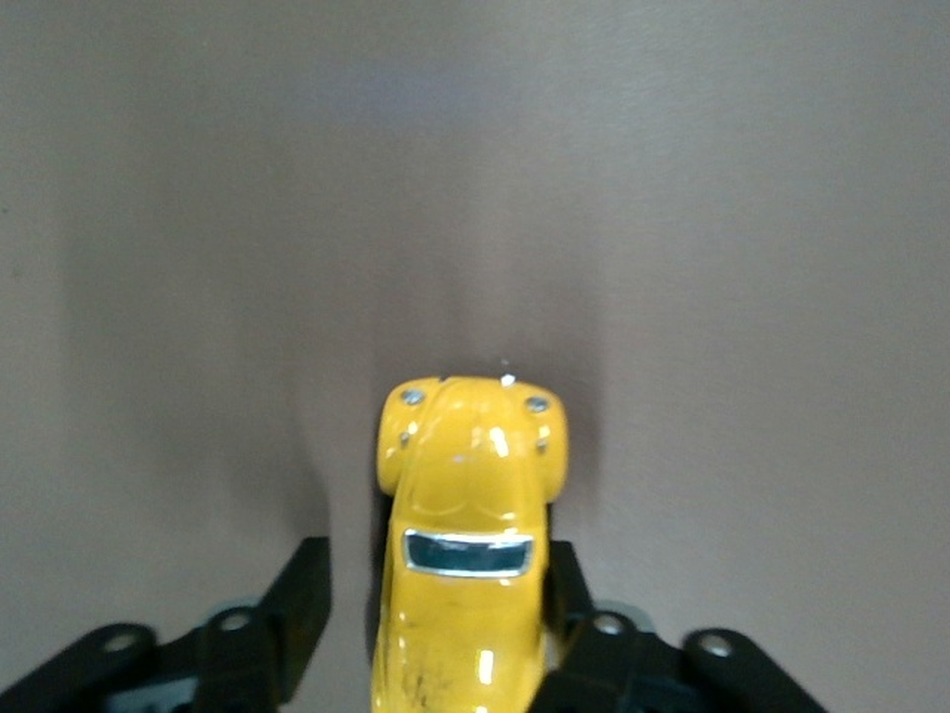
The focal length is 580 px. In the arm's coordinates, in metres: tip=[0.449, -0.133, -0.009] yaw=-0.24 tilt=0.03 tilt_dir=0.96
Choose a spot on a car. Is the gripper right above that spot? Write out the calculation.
Car: at (468, 520)
Spot straight below the gripper: (440, 568)
Error right in the picture: about 0.008 m
Error up in the picture: about 0.028 m
Picture right, in the arm's axes = (cos(yaw), sin(yaw)) = (cos(-0.24), sin(-0.24)) = (0.971, -0.238)
Picture up, in the arm's axes = (-sin(yaw), cos(yaw)) = (0.238, 0.971)
Move = error right * picture right + error up * picture up = 0.008 * (0.971, -0.238) + 0.028 * (0.238, 0.971) = (0.014, 0.025) m
Goal = tip + move = (0.449, -0.133) + (0.014, 0.025) = (0.463, -0.108) m
Length of the move = sqrt(0.014^2 + 0.025^2) = 0.029 m
Lined up (within 0.02 m)? 0.029 >= 0.02, so no
